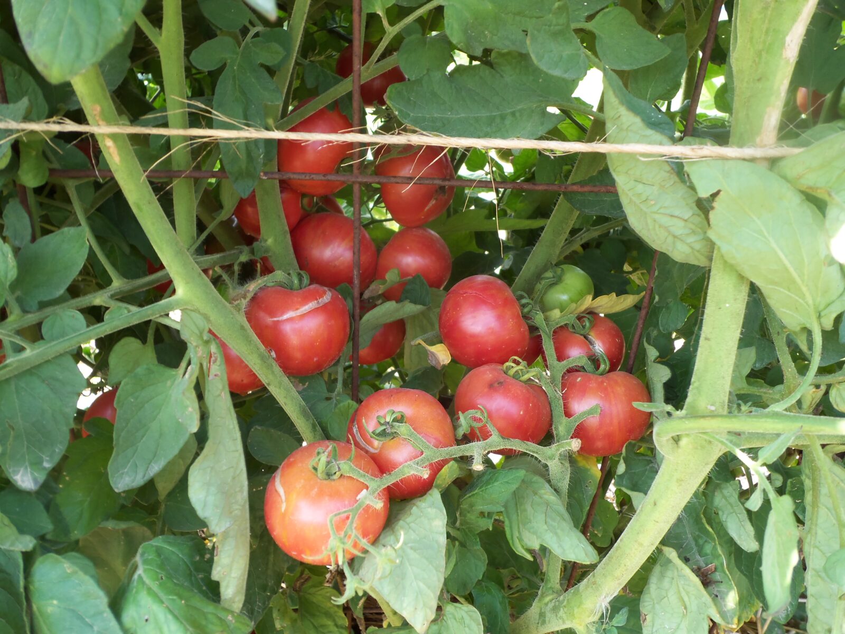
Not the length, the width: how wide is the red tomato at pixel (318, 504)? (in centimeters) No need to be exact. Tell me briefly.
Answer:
About 6 cm.
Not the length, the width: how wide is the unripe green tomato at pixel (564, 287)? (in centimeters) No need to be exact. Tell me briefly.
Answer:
About 3 cm.
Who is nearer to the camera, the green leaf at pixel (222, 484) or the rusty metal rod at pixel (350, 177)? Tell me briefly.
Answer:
The green leaf is in front.
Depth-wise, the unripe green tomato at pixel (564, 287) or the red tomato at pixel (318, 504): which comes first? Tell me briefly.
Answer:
The red tomato is the nearer one.
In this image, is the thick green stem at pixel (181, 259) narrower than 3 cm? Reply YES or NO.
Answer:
YES
